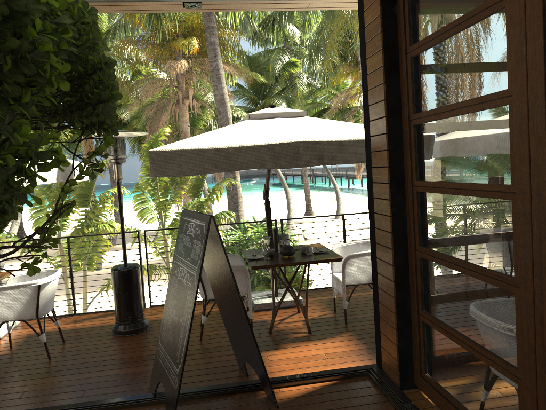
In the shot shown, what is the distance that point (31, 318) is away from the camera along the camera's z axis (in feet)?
14.6

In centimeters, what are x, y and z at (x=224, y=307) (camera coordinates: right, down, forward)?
(-38, 87, 368)

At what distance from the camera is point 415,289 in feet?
10.9

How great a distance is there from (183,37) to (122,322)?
1552cm

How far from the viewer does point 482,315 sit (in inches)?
101

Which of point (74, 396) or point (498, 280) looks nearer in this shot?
point (498, 280)

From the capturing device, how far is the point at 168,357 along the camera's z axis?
3363 millimetres

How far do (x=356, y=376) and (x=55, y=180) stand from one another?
10.7 ft

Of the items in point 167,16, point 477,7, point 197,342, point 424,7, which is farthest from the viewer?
point 167,16

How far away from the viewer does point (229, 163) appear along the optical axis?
12.4 ft

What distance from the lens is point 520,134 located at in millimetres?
2127

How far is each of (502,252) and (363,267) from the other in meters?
2.57

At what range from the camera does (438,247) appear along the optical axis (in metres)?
3.01

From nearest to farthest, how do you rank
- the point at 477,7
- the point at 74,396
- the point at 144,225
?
the point at 477,7
the point at 74,396
the point at 144,225

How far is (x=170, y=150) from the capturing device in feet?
12.2

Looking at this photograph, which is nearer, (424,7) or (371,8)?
(424,7)

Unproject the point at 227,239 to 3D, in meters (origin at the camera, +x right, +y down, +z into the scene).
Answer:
(-1.07, 1.02, 11.12)

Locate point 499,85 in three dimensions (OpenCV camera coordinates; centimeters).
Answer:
(109, -53, 228)

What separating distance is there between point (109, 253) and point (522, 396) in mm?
23128

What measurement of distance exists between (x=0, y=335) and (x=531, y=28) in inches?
221

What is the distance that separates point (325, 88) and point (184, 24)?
15339 millimetres

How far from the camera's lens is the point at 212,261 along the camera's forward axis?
351 centimetres

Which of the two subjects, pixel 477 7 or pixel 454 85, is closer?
pixel 477 7
